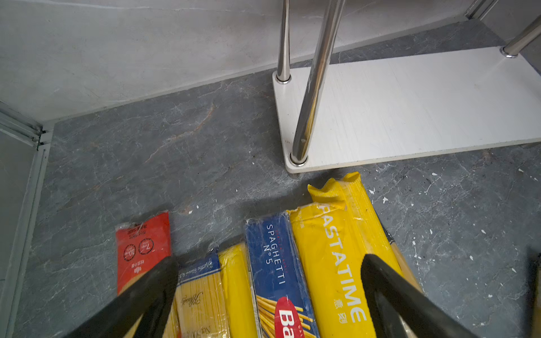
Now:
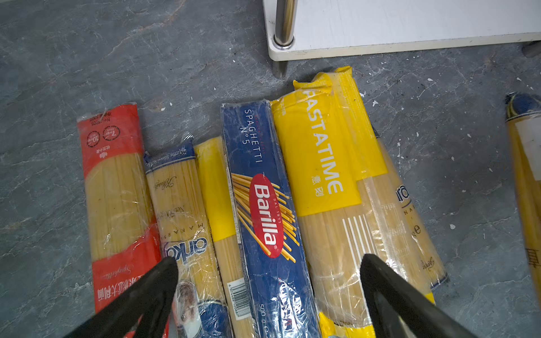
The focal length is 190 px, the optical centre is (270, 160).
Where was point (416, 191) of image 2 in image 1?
[439, 297]
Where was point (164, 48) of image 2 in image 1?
[193, 154]
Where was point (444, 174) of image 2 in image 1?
[465, 276]
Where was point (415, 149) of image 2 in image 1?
[431, 248]
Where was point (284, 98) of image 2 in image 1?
[301, 210]
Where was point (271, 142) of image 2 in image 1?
[292, 258]
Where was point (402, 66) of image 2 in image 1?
[406, 162]
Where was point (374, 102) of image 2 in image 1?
[384, 199]
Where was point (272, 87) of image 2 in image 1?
[288, 187]
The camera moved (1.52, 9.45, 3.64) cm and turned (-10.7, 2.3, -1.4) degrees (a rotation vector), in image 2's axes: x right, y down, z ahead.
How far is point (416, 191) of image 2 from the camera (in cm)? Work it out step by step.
Same point in image 1: (439, 297)
Lens distortion: small, but non-square pixels can throw off triangulation
Depth ≈ 28.2 cm
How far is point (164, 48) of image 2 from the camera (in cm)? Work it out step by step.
Same point in image 1: (193, 154)
Lens distortion: small, but non-square pixels can throw off triangulation
Depth ≈ 32.5 cm
